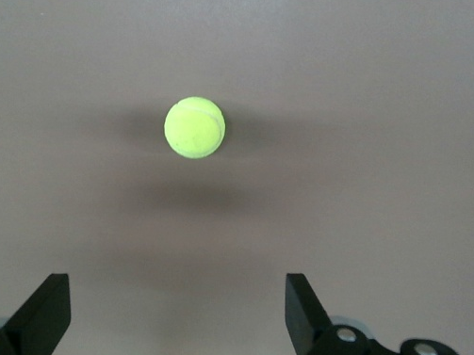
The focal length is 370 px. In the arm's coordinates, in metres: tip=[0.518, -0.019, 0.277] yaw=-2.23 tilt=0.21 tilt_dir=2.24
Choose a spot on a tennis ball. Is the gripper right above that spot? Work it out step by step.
Tennis ball: at (193, 127)
Going straight down, the gripper lands at: (202, 139)
Offset right in the picture ≈ -0.008 m
Offset up in the picture ≈ 0.014 m
Picture right, in the arm's axes = (cos(yaw), sin(yaw)) = (cos(-2.23), sin(-2.23)) = (-0.612, -0.790)
Picture up, in the arm's axes = (-sin(yaw), cos(yaw)) = (0.790, -0.612)
Move = offset right * picture right + offset up * picture up = -0.008 * (-0.612, -0.790) + 0.014 * (0.790, -0.612) = (0.016, -0.002) m
Goal = tip + move = (0.518, -0.019) + (0.016, -0.002) = (0.534, -0.021) m
Length of the move = sqrt(0.016^2 + (-0.002)^2) = 0.016 m
Lined up (within 0.02 m)? 0.016 < 0.02, so yes
